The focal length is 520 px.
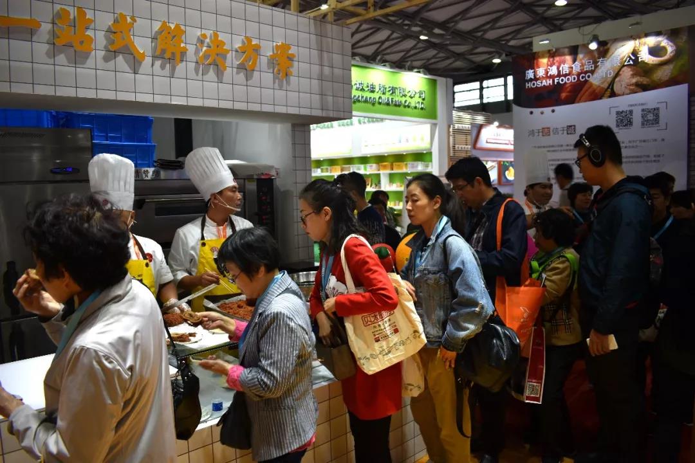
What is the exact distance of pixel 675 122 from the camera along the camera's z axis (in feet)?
17.2

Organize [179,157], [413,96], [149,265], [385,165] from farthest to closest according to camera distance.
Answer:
1. [385,165]
2. [413,96]
3. [179,157]
4. [149,265]

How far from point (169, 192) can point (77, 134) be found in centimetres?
88

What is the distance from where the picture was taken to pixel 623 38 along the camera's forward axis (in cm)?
551

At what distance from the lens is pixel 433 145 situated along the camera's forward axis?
10344mm

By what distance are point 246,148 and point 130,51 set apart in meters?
2.55

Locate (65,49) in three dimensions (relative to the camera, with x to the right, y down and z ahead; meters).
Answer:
(-1.73, -1.12, 3.20)

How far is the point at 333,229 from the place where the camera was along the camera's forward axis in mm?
2416

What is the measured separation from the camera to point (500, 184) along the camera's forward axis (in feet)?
45.8

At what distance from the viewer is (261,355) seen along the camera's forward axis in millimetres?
1827

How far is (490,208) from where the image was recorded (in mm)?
3213

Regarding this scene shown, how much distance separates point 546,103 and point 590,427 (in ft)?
12.8

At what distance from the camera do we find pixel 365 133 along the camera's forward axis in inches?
467

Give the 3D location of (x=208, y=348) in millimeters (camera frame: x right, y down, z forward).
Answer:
(-621, 523, 2320)

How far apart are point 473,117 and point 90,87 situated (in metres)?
10.1

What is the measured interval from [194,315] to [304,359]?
103 cm

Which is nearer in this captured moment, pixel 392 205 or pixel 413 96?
pixel 413 96

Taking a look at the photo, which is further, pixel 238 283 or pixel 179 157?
pixel 179 157

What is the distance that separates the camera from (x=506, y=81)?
17.8 metres

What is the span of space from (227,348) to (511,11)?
1045cm

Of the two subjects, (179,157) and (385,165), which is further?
(385,165)

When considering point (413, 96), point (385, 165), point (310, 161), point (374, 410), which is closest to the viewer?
point (374, 410)

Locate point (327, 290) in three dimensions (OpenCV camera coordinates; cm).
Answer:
(-9, 28, 247)
